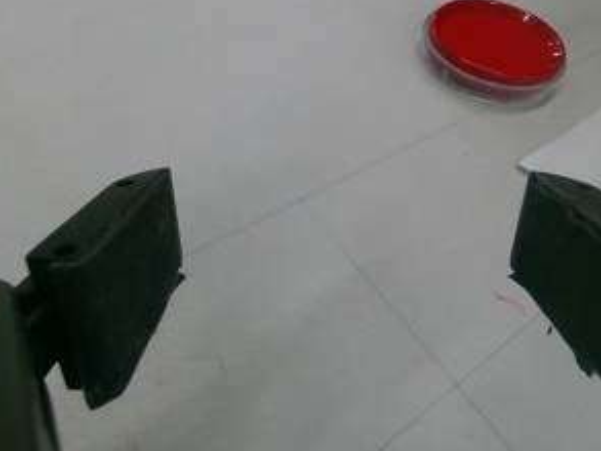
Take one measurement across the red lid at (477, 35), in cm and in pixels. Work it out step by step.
Real span ≈ 7.5 cm
Edge pixels: (431, 20), (563, 64)
Apparent span = √((563 − 431)² + (64 − 20)²) = 139 px
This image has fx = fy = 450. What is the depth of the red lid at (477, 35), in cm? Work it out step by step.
Depth = focal length × real span / apparent span = 450 × 7.5 / 139 = 24.3 cm
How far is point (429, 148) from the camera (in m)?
0.210
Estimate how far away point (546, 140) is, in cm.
22.3
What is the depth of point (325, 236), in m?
0.176
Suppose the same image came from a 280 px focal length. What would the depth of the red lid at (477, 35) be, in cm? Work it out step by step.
Depth = focal length × real span / apparent span = 280 × 7.5 / 139 = 15.1 cm
